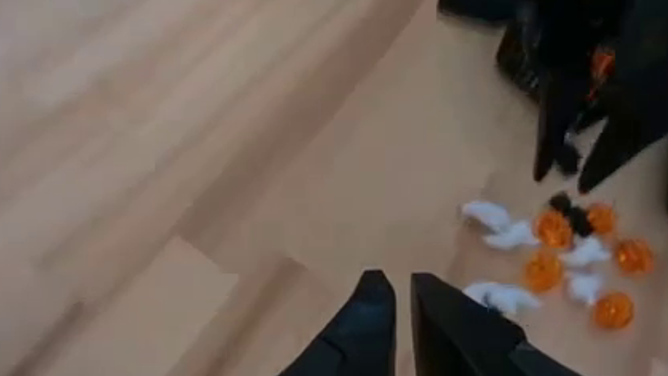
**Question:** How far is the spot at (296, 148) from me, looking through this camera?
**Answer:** From where the picture was taken, the spot at (296, 148) is about 31.7 cm away.

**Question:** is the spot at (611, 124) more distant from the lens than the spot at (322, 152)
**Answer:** No

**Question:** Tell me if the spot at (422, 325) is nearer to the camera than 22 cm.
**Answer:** Yes

